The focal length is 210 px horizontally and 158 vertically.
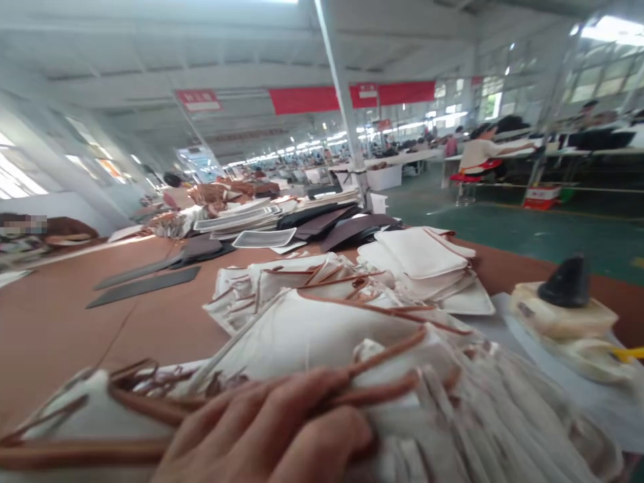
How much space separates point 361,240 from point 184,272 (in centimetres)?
90.1

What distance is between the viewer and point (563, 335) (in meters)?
0.310

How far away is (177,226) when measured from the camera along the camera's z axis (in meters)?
1.792

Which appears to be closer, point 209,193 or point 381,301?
point 381,301

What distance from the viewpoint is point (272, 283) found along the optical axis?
591mm

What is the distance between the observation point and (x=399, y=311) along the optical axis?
0.230 meters

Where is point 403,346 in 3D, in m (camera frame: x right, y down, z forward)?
(0.064, 0.108, 0.154)

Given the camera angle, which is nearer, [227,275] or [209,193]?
[227,275]

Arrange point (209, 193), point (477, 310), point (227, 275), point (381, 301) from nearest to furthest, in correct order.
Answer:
point (381, 301) → point (477, 310) → point (227, 275) → point (209, 193)

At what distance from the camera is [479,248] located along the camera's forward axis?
0.757 meters

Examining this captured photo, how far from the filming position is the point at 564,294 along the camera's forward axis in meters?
0.313

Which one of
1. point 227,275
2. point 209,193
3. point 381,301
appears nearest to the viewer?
point 381,301

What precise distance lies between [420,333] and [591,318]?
1.358 ft

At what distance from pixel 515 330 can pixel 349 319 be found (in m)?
0.432

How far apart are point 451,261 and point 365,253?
0.255 meters

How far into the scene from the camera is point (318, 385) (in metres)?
0.127

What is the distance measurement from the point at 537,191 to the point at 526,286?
318.7 cm

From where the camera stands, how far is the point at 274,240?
48.15 inches

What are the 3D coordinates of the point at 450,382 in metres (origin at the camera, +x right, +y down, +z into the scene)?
(0.082, 0.121, 0.123)

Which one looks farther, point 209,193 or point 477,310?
point 209,193

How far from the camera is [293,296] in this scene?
0.999 feet

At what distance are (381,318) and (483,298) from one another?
0.422m

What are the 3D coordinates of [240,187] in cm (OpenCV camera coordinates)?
(-64.1, -58.5, 182.9)
